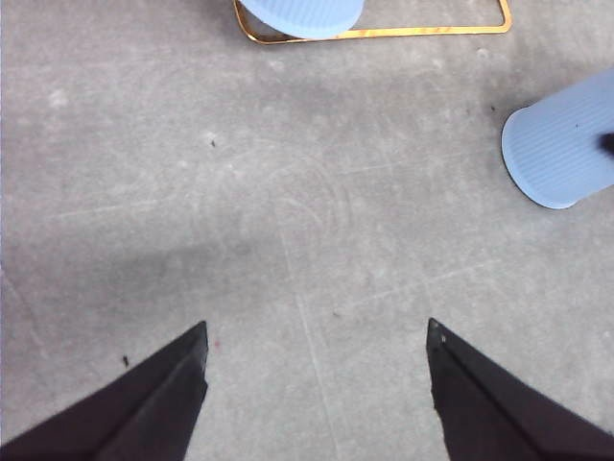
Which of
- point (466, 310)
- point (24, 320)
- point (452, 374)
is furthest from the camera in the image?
point (466, 310)

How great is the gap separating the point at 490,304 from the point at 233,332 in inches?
6.87

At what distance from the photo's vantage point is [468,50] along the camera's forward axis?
13.59 inches

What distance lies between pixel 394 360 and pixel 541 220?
16.5cm

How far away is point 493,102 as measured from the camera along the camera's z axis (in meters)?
0.342

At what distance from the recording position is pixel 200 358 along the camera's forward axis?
11.2 cm

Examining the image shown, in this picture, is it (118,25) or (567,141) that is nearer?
(118,25)

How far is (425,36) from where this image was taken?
332 millimetres

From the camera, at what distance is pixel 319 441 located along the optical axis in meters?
0.236

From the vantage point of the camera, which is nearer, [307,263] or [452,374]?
[452,374]

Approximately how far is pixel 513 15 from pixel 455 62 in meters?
0.090

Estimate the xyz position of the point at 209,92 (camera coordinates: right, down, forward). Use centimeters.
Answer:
(-6.5, -8.2, 26.1)

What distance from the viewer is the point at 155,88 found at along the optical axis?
0.818 feet

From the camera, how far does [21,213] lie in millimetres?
212

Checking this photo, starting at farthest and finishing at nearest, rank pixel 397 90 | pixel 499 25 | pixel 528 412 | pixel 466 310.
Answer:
1. pixel 499 25
2. pixel 397 90
3. pixel 466 310
4. pixel 528 412

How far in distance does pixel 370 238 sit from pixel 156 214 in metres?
0.128

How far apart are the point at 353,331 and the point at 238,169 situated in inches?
4.62

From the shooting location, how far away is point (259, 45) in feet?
0.919

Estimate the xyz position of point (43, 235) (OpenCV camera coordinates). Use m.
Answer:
(-0.134, 0.003, 0.213)

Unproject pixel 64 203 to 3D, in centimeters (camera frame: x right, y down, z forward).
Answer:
(-12.7, -1.3, 21.9)

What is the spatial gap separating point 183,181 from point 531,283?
248 mm

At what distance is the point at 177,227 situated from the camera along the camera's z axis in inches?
9.30
